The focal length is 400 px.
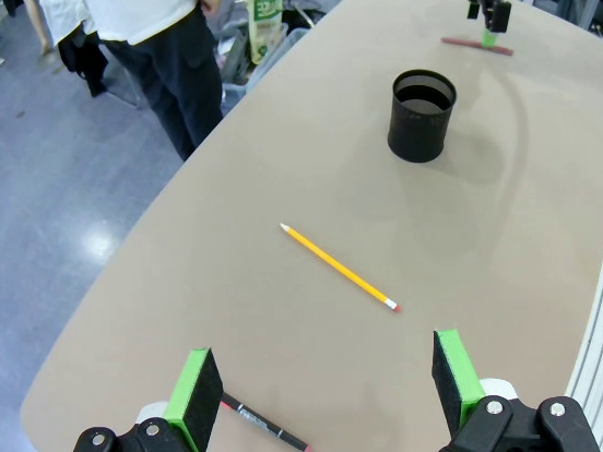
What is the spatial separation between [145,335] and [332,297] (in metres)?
0.242

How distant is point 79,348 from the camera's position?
1.531 feet

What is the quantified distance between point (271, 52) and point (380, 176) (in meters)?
1.584

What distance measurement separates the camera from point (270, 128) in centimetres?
59.2

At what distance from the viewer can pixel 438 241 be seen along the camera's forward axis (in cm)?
47.5

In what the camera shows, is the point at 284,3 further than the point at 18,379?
Yes

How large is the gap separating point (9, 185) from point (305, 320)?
2.385 metres

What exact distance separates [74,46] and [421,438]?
242.9cm

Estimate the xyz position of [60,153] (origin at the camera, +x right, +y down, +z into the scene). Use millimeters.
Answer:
(-1405, -431, 1992)

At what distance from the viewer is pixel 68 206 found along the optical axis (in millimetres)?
1802

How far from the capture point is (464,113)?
1.857 feet

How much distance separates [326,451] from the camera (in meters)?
0.378

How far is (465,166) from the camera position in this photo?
1.707 feet

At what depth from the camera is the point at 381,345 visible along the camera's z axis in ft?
1.396

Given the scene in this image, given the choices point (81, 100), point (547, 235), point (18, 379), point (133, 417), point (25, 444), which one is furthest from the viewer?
point (81, 100)

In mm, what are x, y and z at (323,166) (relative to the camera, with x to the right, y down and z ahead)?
(31, -83, 547)

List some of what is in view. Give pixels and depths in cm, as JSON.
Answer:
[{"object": "black pen", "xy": [262, 426], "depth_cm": 39.1}]

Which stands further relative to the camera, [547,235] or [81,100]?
[81,100]
